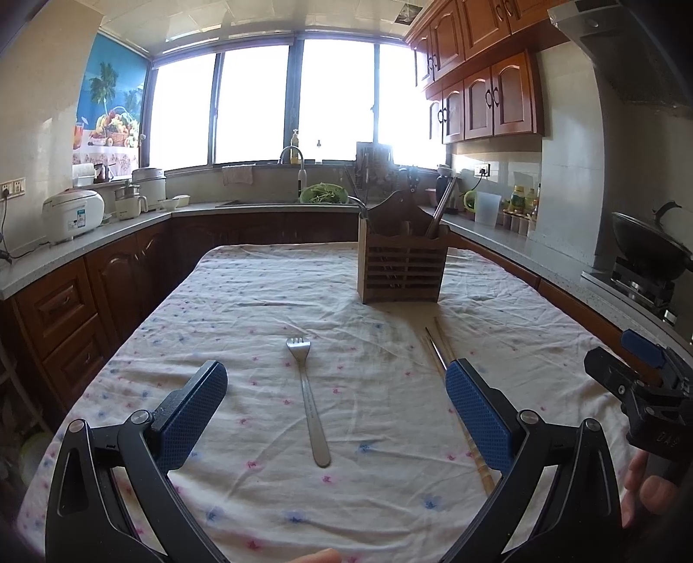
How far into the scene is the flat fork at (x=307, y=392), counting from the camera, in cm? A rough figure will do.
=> about 25 cm
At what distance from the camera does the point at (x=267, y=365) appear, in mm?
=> about 281 mm
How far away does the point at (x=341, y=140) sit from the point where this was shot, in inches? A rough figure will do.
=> about 73 in
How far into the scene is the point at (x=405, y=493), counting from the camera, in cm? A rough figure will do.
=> about 15 cm
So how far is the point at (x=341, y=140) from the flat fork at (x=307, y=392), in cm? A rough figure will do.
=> about 203 cm
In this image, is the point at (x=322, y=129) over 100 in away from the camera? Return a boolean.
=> false
